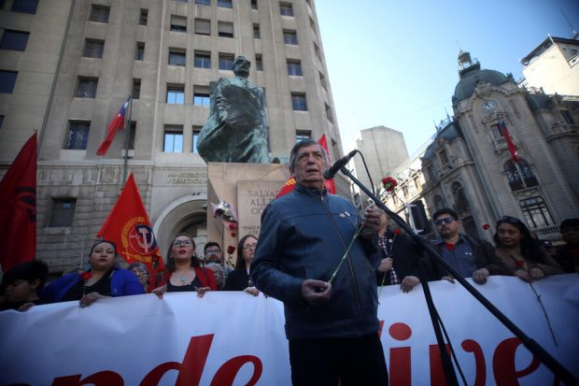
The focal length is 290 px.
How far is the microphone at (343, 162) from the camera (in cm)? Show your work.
Opposite edges: (325, 179), (355, 149)
Physical size across the view ≈ 27.9 cm
Apparent size = √((355 − 325)² + (179 − 149)²) = 42 px
Distance from the camera = focal length × physical size / apparent size = 290 × 27.9 / 42 = 192.6 cm
